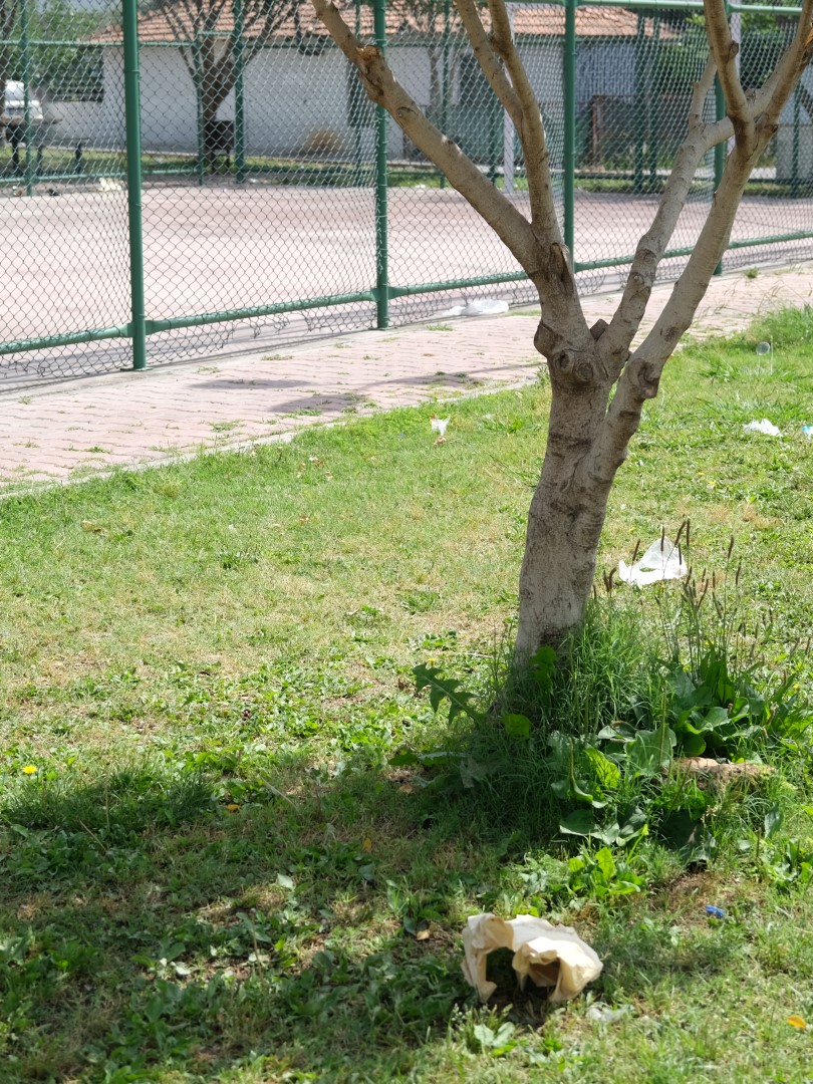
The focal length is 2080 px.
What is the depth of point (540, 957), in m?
3.092
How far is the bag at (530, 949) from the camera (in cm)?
313.7
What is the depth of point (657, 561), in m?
5.689
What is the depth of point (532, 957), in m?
3.092
